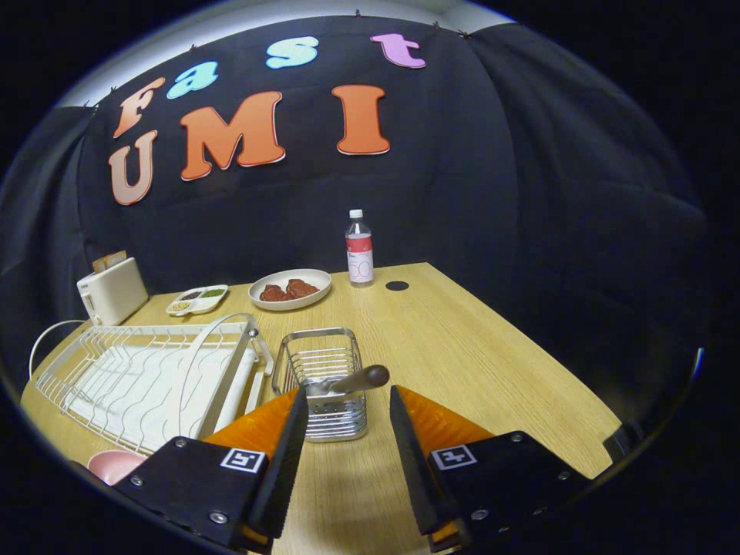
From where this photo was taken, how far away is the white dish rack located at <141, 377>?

23.2 cm

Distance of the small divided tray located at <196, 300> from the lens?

49.1 cm

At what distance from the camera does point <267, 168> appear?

59.8 cm

